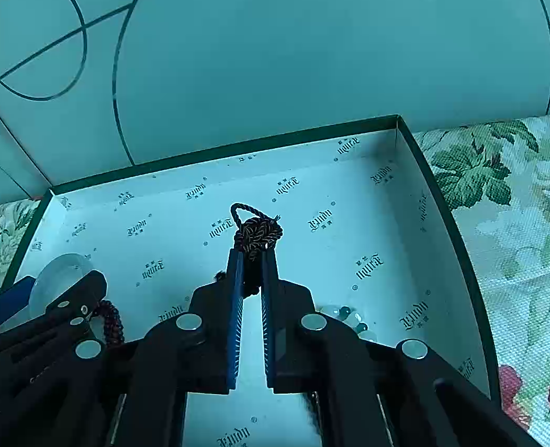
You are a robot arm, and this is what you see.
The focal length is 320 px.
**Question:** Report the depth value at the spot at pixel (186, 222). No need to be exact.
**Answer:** 10 inches.

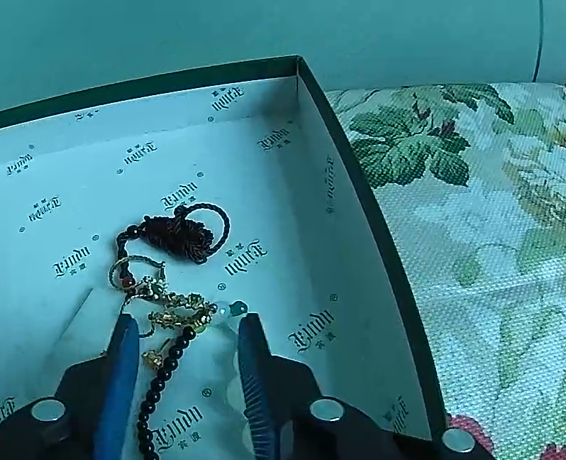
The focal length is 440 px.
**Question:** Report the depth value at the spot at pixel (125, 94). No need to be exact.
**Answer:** 8 inches.

